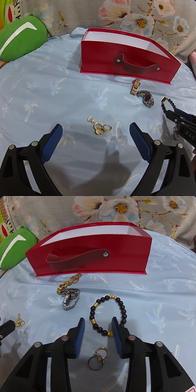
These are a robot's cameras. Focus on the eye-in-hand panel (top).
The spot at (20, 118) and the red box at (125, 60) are 27.0 cm apart.
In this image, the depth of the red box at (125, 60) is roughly 20.3 cm.
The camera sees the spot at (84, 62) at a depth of 23.1 cm.
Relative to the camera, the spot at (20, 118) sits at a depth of 13.7 cm.
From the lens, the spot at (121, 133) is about 14.5 cm away.
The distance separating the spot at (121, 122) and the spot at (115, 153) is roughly 5.8 cm.
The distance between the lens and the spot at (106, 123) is 15.5 cm.
